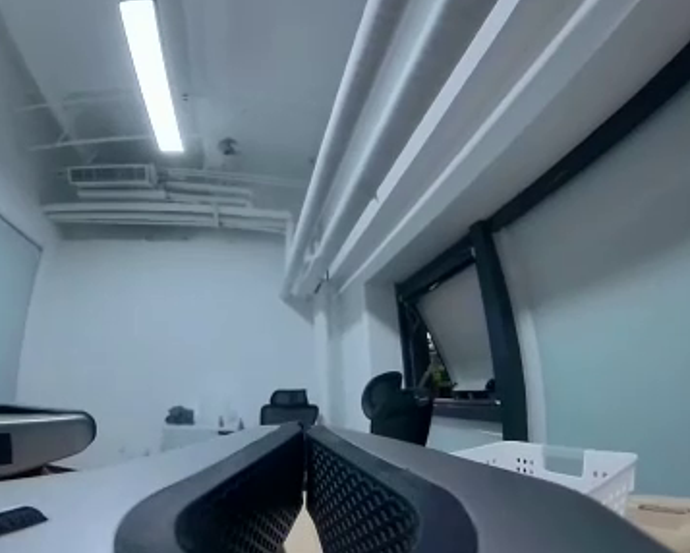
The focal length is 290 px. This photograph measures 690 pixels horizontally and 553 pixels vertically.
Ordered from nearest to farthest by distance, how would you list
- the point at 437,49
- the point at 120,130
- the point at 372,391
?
the point at 437,49 → the point at 372,391 → the point at 120,130

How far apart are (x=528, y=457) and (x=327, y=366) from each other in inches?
89.37

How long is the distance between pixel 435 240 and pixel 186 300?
2459 millimetres

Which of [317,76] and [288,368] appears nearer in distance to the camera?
[317,76]

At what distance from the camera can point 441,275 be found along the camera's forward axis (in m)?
1.743

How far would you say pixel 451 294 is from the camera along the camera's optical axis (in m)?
1.818

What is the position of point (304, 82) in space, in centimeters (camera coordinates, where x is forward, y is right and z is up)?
(209.9, -29.4, 158.1)

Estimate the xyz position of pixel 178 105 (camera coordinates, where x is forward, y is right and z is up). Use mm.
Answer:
(2113, -1430, 1544)

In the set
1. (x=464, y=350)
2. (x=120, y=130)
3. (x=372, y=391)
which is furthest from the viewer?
(x=120, y=130)

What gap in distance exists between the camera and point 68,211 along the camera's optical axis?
7.260 feet

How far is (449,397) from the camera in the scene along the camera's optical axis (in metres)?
1.992

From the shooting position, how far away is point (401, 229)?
1.703m

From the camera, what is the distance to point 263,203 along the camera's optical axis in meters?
3.131

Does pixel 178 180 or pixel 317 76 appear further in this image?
pixel 178 180

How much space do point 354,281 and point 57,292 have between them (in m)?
3.119

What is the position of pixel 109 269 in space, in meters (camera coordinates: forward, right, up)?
(2.533, -2.524, 0.089)

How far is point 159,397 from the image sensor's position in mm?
2298

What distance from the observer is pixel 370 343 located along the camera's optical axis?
2054 millimetres

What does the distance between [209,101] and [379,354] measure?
250.3 cm

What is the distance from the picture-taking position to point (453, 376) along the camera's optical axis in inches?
80.01

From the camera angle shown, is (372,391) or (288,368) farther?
(288,368)

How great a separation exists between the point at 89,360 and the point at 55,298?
0.818 meters

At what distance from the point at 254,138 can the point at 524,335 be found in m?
2.687
